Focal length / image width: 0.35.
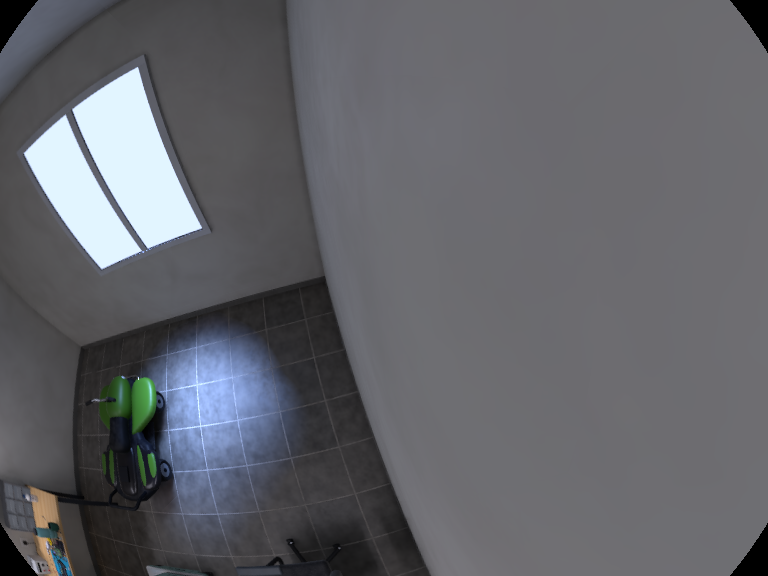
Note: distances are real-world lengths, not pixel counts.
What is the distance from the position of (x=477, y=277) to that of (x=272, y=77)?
4.988ft

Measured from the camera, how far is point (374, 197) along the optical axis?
0.18 metres

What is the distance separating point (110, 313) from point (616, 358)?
311.3 cm

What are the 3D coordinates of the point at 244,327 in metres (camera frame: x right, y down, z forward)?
(-1.212, 0.343, 2.130)

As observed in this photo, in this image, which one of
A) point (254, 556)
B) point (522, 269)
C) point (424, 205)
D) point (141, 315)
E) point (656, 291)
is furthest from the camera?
point (141, 315)

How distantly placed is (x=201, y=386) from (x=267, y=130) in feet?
6.46

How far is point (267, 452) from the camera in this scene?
156.0 centimetres

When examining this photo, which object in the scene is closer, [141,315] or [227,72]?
[227,72]

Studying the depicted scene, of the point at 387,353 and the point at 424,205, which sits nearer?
the point at 424,205

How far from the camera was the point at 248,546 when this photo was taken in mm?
1102

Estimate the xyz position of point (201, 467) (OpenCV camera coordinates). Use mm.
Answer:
(-1378, 1356, 1403)

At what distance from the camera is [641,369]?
0.108 feet

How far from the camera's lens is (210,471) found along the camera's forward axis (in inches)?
55.11

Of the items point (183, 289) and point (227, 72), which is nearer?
point (227, 72)

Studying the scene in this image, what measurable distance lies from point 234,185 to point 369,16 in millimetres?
1673

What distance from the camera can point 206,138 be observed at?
43.51 inches

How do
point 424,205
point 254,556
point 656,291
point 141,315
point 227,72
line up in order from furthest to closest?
point 141,315, point 254,556, point 227,72, point 424,205, point 656,291

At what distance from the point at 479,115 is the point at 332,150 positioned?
29.7 cm

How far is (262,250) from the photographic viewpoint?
1.91 meters

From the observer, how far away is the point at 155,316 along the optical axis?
1942 millimetres

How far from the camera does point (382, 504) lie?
1404 millimetres

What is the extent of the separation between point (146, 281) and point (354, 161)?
7.805 ft

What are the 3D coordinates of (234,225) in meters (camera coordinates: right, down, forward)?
(-1.026, -0.429, 1.636)
